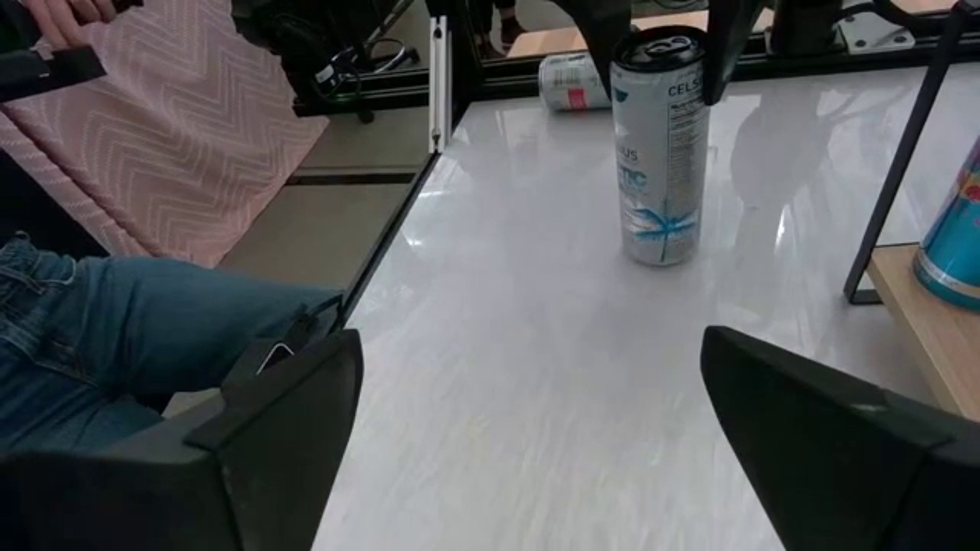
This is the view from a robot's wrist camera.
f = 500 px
How should the TCP move, along its own three axes, to reach the canned beverage located at (659, 104)? A rough figure will do. Don't use digits.
Answer: Three inches right, then two inches up, then eight inches forward.
To grab the light-brown shelf board located at (940, 326), do I steer left or right?
Answer: Right.
Estimate the distance from the camera to the light-brown shelf board located at (940, 326). A rough figure will do. Don't use digits.
Answer: Ten inches.
